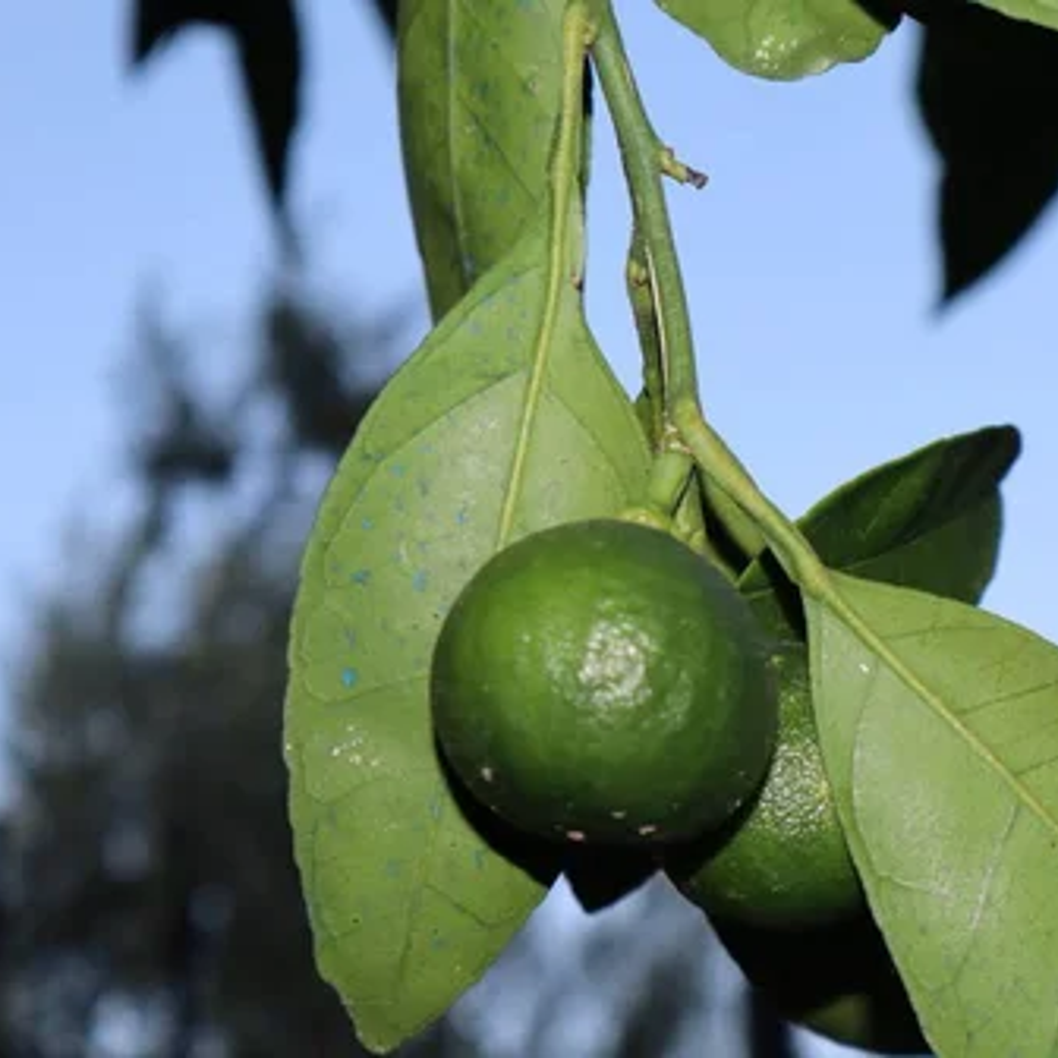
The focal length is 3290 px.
I'd like to know the width of the green lime at 602,688. Use a full sentence.
Answer: To fit around the green lime at 602,688, the fingers should spread 4.1 cm.
Need to know how long the large green leaf at 388,602 is before moving on. Use a full sentence.
Answer: The real-world length of the large green leaf at 388,602 comes to approximately 10.0 cm.
Give the depth of the large green leaf at 388,602 relative to the camera. Use a full sentence.
Answer: Seen from the camera, the large green leaf at 388,602 lies at a depth of 39.2 cm.
